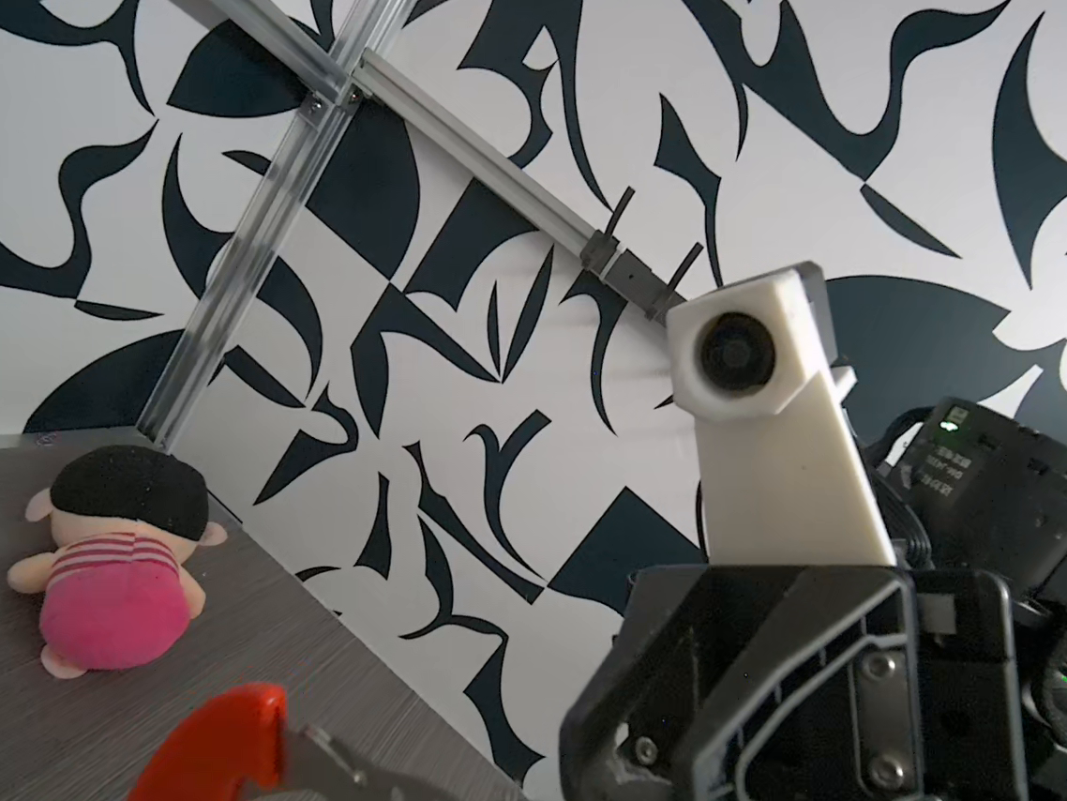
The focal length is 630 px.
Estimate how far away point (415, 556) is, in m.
0.72
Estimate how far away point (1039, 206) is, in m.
0.54
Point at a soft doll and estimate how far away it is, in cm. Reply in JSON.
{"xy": [122, 504], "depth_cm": 48.9}
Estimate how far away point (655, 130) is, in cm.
60.1
